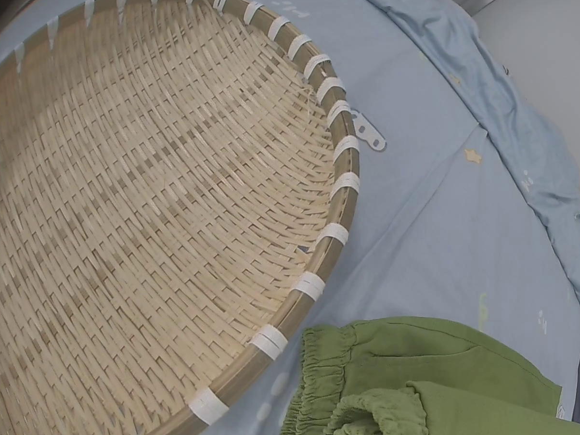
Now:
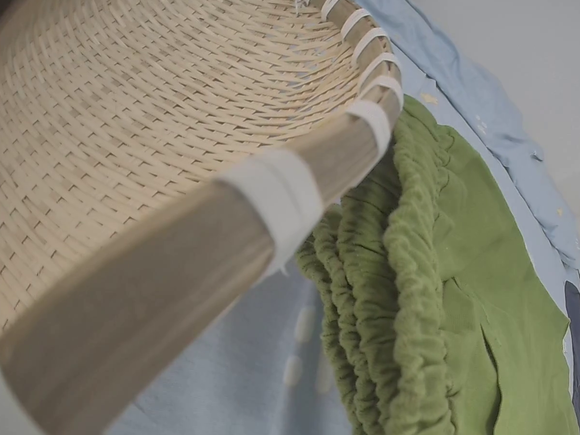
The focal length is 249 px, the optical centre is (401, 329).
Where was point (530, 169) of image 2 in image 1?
[572, 230]
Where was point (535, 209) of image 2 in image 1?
[570, 270]
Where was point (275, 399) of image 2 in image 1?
[248, 427]
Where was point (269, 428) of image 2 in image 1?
out of view
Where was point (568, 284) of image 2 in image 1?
out of view
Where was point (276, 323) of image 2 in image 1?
[258, 380]
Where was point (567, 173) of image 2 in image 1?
out of view
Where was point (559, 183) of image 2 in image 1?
out of view
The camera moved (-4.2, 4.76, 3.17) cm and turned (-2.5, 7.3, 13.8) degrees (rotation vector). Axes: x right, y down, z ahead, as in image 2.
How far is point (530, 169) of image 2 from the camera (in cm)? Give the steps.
In image 1: (572, 230)
Lens distortion: too large to triangulate
Depth by eye ≈ 49.9 cm
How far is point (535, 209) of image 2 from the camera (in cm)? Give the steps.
In image 1: (570, 270)
Lens distortion: too large to triangulate
Depth by eye ≈ 56.0 cm
